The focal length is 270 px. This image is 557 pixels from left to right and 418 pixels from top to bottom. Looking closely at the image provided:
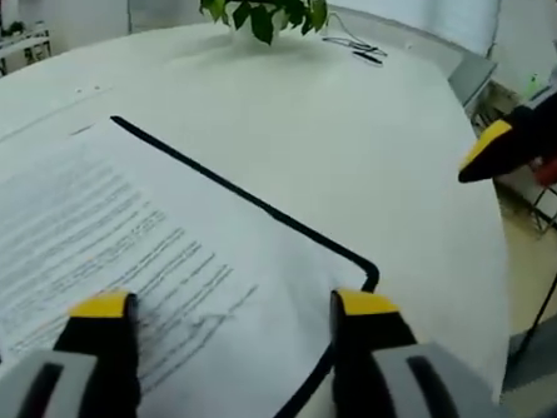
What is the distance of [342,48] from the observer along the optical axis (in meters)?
0.809

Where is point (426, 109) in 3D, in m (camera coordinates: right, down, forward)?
(0.302, -0.181, 0.439)

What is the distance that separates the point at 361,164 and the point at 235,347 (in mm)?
207

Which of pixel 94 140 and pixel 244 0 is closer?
pixel 94 140

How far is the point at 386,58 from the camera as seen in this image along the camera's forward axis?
0.835 m

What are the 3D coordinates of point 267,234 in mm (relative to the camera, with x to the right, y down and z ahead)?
(-7, 16, 160)

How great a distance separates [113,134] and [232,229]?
170 millimetres

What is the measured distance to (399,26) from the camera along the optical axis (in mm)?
1575

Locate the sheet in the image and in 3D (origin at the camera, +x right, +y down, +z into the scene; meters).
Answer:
(144, 250), at (-0.075, 0.026, 0.136)

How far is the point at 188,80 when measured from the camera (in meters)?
0.369

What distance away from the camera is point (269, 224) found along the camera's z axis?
16.6 centimetres

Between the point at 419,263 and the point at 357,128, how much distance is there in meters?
0.199

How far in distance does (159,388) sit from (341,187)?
0.196 metres

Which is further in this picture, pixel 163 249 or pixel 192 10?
pixel 192 10

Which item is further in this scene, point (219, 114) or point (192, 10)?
point (192, 10)

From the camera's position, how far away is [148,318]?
0.361 ft

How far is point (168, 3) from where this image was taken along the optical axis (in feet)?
6.886

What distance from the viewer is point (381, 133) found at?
316mm
